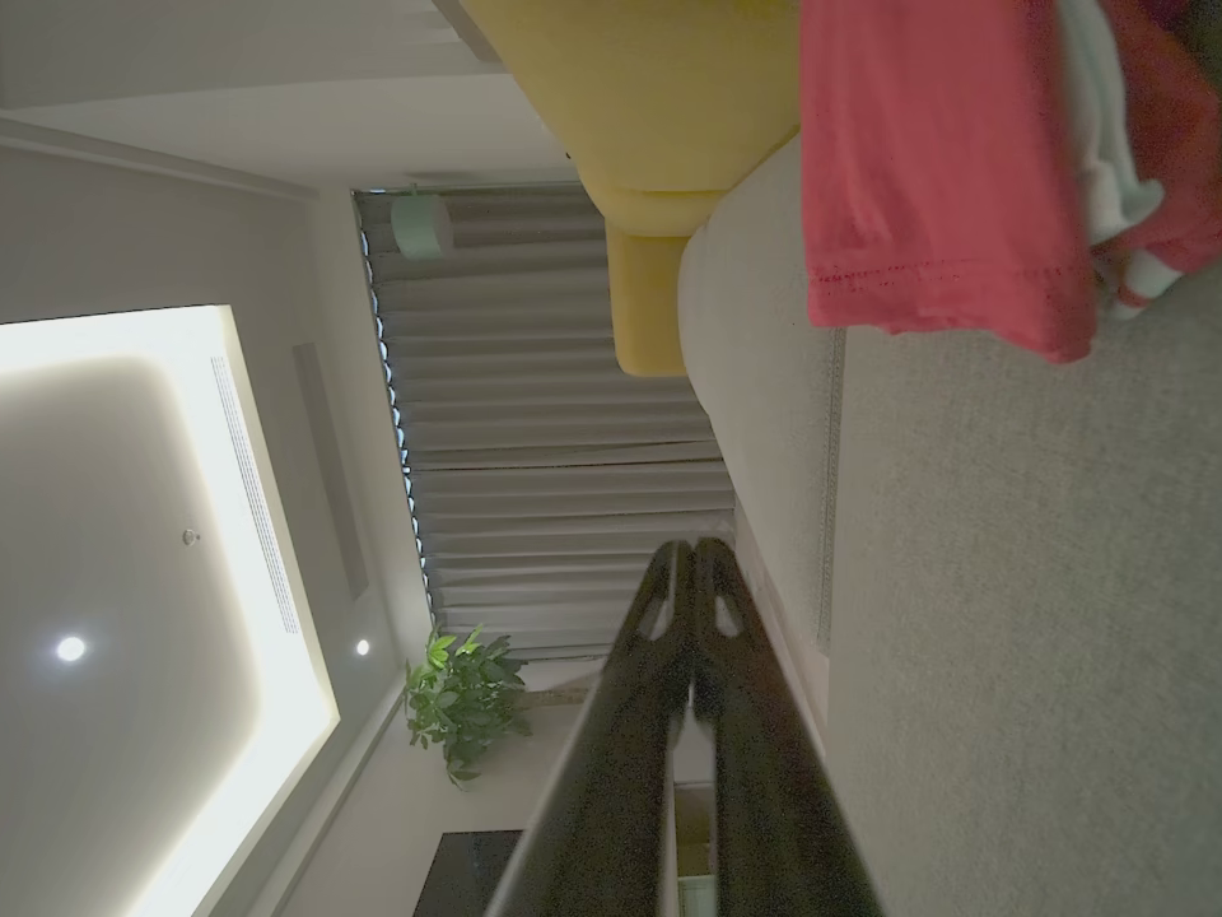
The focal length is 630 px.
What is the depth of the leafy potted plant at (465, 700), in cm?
334.1
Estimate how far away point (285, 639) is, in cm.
290.9
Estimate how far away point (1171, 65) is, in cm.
10.7
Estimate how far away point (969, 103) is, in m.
0.131
